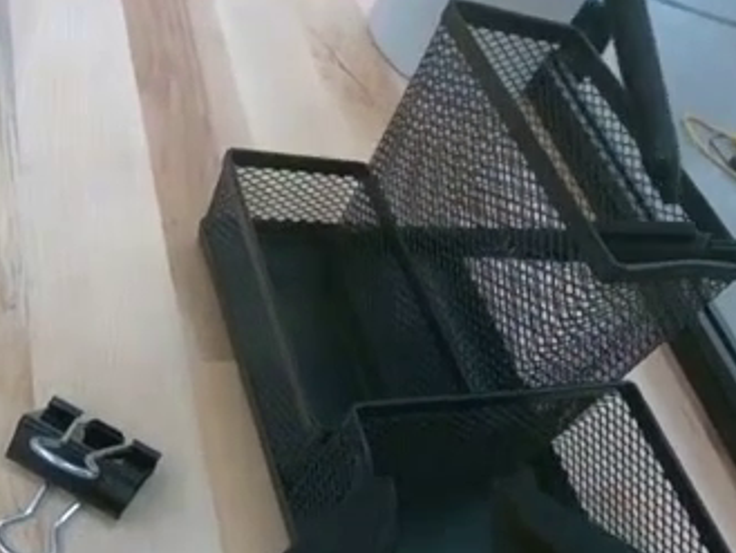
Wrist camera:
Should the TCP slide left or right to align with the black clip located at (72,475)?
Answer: left
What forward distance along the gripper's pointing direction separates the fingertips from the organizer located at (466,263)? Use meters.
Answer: roughly 0.116 m
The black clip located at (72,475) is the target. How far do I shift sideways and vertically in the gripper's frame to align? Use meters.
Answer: left by 0.084 m; down by 0.029 m
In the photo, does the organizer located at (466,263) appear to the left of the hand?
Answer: nope
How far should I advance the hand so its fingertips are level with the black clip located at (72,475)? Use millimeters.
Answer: roughly 60 mm
